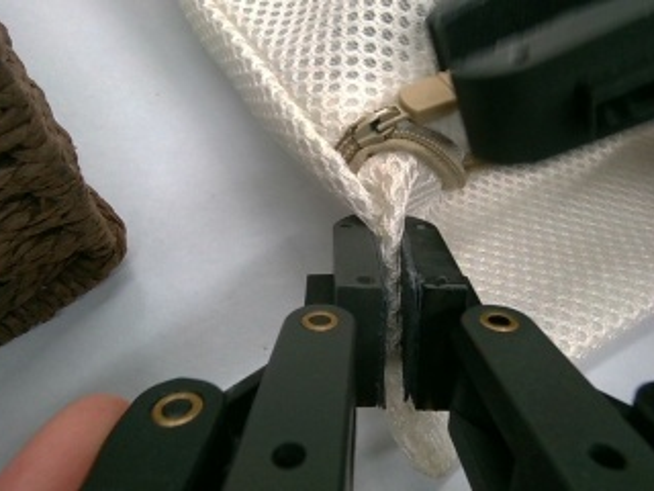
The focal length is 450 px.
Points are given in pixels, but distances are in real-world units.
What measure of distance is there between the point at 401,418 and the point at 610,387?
0.061 m

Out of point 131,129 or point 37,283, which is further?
point 131,129

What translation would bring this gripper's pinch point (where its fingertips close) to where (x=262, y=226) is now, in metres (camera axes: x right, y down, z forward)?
(-0.031, -0.013, 0.019)

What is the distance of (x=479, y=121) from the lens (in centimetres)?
8.3

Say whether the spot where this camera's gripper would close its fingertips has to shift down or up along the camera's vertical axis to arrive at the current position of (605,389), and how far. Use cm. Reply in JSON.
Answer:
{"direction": "down", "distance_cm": 2.9}

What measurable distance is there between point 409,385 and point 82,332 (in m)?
0.083

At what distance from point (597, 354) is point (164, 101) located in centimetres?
15.6

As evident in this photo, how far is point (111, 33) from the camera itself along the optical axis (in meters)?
0.168

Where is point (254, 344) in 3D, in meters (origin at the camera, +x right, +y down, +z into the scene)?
(-0.018, 0.025, 0.114)

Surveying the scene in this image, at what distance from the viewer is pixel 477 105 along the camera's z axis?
0.267 ft

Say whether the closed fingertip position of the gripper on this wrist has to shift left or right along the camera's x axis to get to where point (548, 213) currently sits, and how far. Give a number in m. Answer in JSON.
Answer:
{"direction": "right", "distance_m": 0.056}

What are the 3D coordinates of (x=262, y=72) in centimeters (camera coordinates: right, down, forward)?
(-1.6, -4.2, 10.9)

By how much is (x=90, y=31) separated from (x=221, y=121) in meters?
0.067

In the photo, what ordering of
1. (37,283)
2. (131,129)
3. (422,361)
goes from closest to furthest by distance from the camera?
(422,361)
(37,283)
(131,129)

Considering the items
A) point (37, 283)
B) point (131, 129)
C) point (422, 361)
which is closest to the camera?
point (422, 361)

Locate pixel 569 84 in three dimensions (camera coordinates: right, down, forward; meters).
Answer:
(0.042, -0.028, 0.075)

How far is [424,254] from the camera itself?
0.077m

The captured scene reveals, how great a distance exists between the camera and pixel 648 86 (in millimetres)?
75

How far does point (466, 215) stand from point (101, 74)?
13.4 centimetres

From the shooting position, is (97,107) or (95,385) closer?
(95,385)

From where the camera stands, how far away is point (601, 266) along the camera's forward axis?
12.3cm

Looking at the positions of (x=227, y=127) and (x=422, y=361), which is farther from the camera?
(x=227, y=127)

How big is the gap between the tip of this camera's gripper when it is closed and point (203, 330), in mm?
46

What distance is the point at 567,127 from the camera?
0.079 meters

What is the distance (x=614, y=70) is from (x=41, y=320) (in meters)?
0.131

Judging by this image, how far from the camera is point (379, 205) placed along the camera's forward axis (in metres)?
0.086

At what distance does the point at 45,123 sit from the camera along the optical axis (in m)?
0.078
